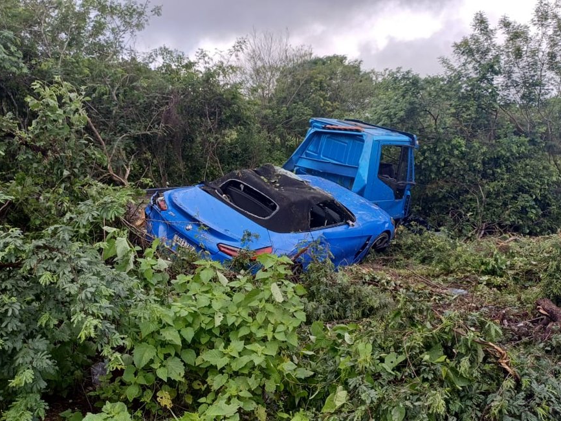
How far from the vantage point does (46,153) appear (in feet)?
13.1

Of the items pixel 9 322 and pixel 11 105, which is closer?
pixel 9 322

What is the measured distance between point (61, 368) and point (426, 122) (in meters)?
8.85

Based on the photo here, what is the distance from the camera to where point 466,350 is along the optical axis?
3.01 meters

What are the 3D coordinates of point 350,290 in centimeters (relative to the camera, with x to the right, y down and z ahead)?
(66, 76, 460)

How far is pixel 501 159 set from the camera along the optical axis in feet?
31.5

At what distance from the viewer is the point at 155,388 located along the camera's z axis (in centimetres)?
303

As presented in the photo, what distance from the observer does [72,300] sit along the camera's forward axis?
8.33ft

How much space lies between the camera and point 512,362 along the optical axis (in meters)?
3.01

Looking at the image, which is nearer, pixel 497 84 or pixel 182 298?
pixel 182 298

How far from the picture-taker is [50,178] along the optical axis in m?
4.01

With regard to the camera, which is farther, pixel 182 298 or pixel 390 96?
pixel 390 96

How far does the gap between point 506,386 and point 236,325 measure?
1662 millimetres

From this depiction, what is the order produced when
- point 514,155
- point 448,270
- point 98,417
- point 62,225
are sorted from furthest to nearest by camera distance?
1. point 514,155
2. point 448,270
3. point 62,225
4. point 98,417

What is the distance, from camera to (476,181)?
9525 millimetres

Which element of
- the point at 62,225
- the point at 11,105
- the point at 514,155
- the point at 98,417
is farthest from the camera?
the point at 514,155

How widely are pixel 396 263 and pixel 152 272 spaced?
14.6ft

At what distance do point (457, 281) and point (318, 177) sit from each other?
2604 millimetres

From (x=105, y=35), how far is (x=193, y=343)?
26.1 ft

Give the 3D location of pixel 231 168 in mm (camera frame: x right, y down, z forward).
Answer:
(-1022, -895, 10294)

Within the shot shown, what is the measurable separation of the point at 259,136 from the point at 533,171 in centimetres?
557

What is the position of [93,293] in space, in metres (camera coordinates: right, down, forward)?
(-0.95, 0.42, 2.51)

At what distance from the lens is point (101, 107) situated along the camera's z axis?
8400 millimetres
